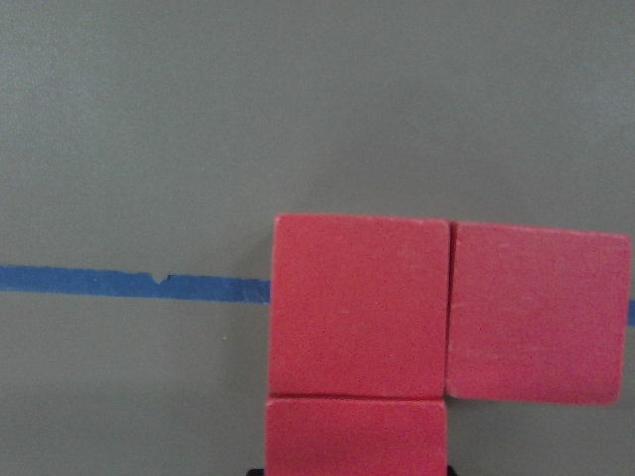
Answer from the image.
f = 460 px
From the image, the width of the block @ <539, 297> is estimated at 2.0 inches.
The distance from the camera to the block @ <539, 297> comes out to 5.3 inches.
